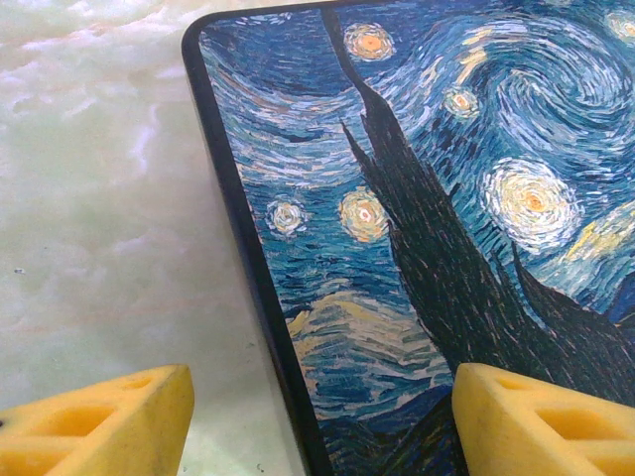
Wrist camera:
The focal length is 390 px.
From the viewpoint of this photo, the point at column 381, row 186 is 10.9 cm away.
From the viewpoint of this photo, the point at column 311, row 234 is 10.0 cm away.
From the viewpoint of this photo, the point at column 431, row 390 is 9.0 cm away.
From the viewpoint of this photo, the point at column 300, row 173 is 10.6 cm away.
